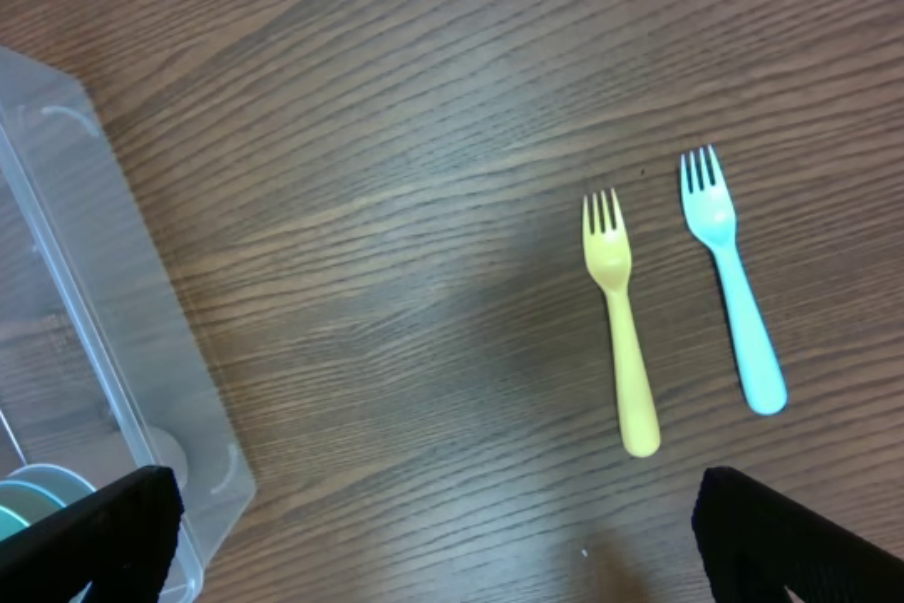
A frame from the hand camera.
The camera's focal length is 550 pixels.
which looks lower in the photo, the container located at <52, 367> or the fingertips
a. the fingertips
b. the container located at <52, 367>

a. the fingertips

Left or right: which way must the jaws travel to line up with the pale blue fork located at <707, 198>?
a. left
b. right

b. right

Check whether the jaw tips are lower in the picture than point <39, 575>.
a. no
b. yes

a. no

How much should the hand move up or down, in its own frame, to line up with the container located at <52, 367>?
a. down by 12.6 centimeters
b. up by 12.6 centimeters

a. down by 12.6 centimeters

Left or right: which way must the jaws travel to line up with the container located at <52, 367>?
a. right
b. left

b. left

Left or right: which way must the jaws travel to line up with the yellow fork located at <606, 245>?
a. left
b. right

b. right

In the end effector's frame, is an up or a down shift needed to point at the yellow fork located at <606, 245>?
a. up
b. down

b. down

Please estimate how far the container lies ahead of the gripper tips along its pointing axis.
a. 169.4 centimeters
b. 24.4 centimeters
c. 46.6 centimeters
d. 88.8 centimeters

b. 24.4 centimeters

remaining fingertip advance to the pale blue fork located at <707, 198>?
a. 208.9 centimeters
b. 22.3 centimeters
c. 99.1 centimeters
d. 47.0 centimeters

b. 22.3 centimeters

